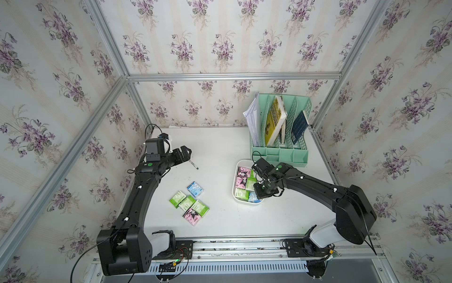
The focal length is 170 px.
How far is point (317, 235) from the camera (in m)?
0.61
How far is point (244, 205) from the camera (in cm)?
87.2
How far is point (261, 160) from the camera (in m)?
0.70
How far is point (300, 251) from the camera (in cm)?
74.1
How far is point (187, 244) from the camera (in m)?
0.75
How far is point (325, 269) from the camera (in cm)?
70.8
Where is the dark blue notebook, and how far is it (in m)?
(297, 129), 1.087 m
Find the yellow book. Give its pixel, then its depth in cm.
(272, 131), 100.4 cm
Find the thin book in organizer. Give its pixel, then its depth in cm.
(283, 131), 105.3 cm
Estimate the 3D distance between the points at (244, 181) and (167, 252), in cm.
47.1
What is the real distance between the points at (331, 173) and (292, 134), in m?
0.32
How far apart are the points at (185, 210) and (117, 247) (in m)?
0.41
